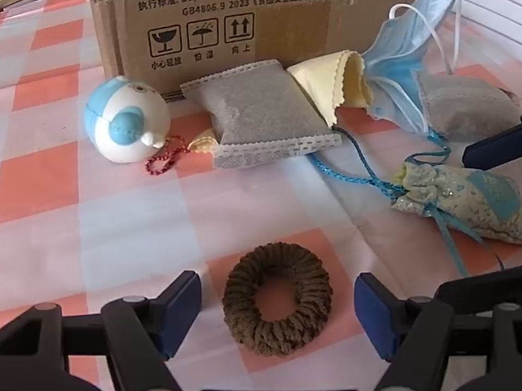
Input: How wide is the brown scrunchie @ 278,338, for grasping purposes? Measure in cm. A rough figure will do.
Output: approx. 4 cm
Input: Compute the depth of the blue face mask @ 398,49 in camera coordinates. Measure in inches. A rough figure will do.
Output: approx. 10 in
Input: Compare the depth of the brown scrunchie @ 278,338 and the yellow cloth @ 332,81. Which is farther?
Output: the yellow cloth
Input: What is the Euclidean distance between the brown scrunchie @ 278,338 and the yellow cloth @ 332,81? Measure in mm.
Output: approx. 130 mm
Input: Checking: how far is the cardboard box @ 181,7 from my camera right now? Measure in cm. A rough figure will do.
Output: approx. 22 cm
